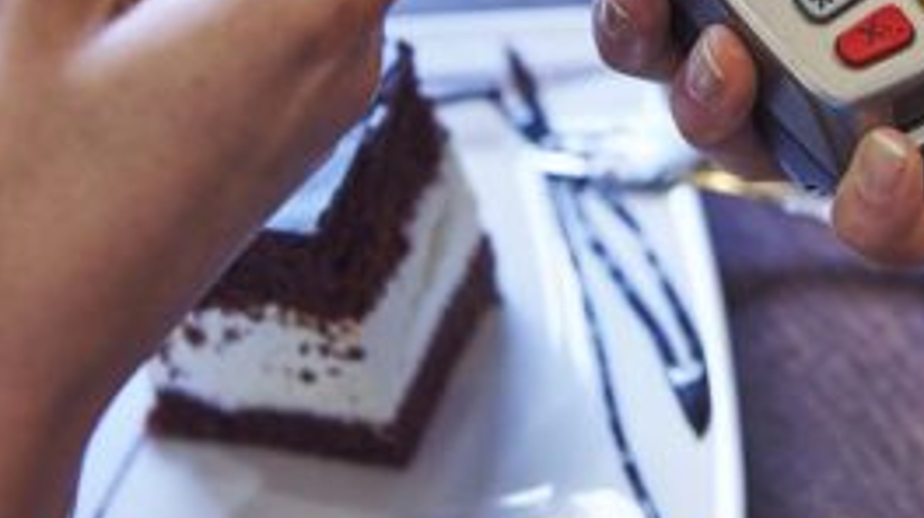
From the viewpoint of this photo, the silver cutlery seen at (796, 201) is 62.0 cm away.
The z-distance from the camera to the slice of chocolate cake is 55.4 cm.
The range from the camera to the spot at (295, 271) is 55.1 cm.
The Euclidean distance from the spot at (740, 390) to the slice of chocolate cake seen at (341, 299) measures 9.5 cm.
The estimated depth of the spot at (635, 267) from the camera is 60.9 cm.
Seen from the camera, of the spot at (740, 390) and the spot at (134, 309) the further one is the spot at (740, 390).
